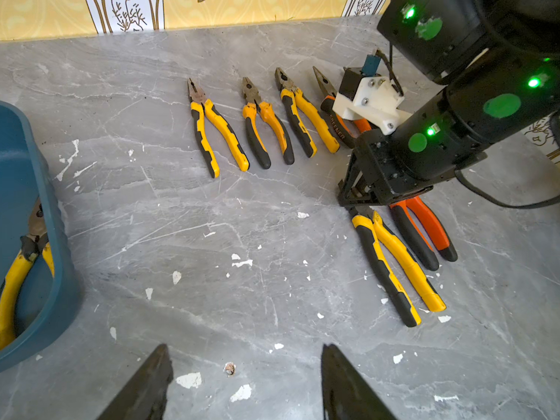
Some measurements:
how much to nudge the hand left or right for the yellow-handled pliers at column 35, row 241
=> 20 cm left.
the depth at the yellow-handled pliers at column 35, row 241?
=> ~24 cm.
